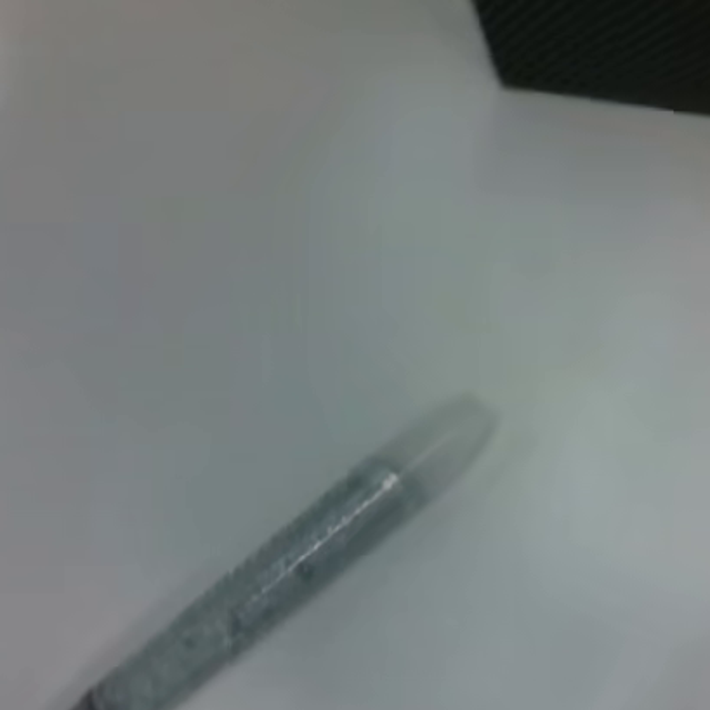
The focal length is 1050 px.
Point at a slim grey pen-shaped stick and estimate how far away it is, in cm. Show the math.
Position in the image: (394, 481)
Edge pixels: (216, 584), (259, 638)
Size in pixels = sqrt((259 - 216)^2 + (638 - 584)^2) = 69 px
Real size: about 1.4 cm
Depth = focal length * real size / size in pixels = 1050 * 1.4 / 69 = 21.3 cm
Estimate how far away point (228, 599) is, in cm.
21.2
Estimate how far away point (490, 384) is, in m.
0.213
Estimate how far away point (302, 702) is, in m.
0.215
